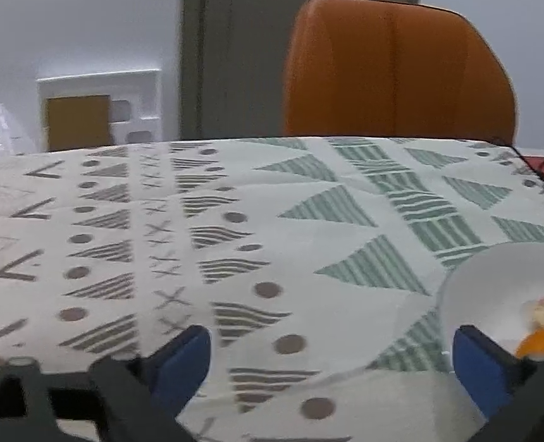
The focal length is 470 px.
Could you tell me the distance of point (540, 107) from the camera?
3.556 ft

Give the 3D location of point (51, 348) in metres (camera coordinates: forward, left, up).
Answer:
(0.244, 0.129, -0.072)

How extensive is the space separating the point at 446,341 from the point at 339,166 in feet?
0.907

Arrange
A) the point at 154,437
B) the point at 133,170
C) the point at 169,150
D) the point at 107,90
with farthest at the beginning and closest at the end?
the point at 107,90 > the point at 169,150 > the point at 133,170 > the point at 154,437

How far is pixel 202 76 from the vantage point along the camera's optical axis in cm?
163.0

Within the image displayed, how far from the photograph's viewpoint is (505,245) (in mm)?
291

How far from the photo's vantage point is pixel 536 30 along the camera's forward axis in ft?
3.435

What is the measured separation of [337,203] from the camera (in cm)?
40.5

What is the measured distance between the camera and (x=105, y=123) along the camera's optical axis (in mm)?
1585

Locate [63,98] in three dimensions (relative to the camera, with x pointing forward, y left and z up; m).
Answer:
(1.508, 0.745, 0.425)

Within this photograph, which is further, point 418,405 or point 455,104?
point 455,104

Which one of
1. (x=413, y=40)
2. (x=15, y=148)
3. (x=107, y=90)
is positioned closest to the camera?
(x=413, y=40)

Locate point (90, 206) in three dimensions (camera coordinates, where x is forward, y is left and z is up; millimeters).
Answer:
(390, 159, 12)

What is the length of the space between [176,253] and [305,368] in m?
0.132

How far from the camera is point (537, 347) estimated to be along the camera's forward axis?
0.214 metres

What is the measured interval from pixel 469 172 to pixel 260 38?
129.7cm

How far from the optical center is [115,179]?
0.433 meters

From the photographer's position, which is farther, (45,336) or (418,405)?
(45,336)

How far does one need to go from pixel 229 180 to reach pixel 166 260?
13.2cm

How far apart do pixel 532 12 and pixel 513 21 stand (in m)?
0.085

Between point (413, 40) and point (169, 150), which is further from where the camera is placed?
point (413, 40)

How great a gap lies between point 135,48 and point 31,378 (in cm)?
163.9

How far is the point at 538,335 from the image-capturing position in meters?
0.222
